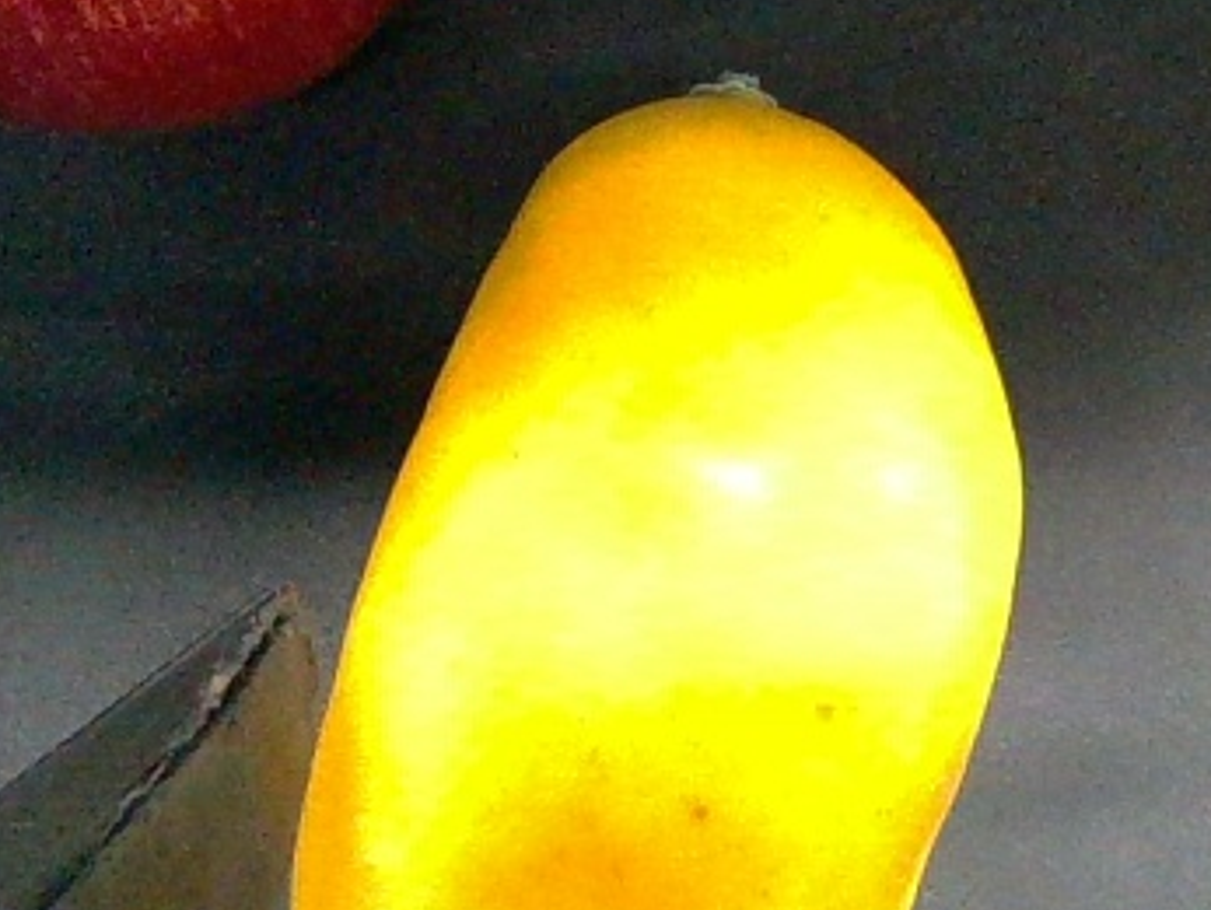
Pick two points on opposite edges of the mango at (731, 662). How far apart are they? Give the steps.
Physical size ≈ 5.3 cm
Opposite edges: (372, 553), (975, 736)
Apparent size = √((975 - 372)² + (736 - 553)²) = 630 px
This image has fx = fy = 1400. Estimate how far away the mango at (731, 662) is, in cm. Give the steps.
Depth = focal length × physical size / apparent size = 1400 × 5.3 / 630 = 11.8 cm
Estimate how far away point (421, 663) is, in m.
0.109
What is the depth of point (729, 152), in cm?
12.7
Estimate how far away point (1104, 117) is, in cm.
18.6
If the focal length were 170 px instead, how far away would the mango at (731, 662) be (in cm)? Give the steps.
Depth = focal length × physical size / apparent size = 170 × 5.3 / 630 = 1.4 cm
